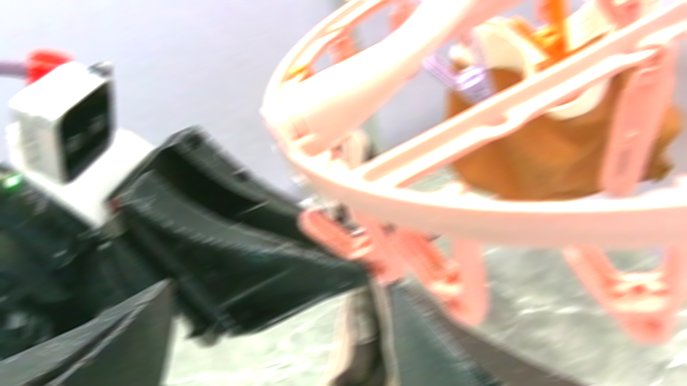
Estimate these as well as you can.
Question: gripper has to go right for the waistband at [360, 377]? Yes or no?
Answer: Yes

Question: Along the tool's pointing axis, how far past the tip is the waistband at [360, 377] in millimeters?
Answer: Approx. 110 mm

